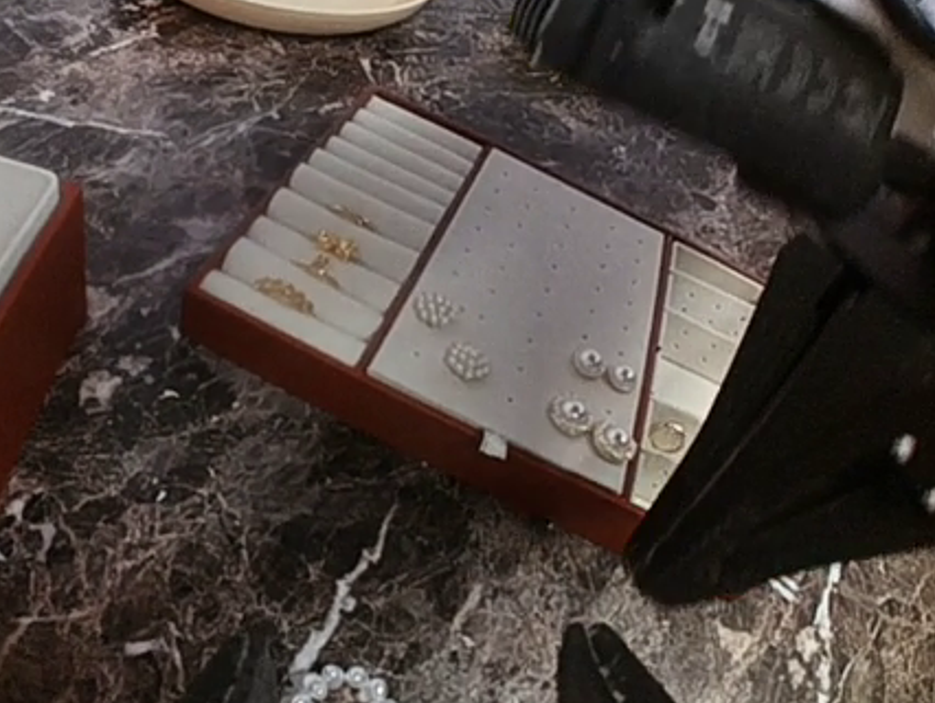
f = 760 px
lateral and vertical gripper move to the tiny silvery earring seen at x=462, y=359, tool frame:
right: 2 cm and down: 3 cm
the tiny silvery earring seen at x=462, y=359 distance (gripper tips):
14 cm
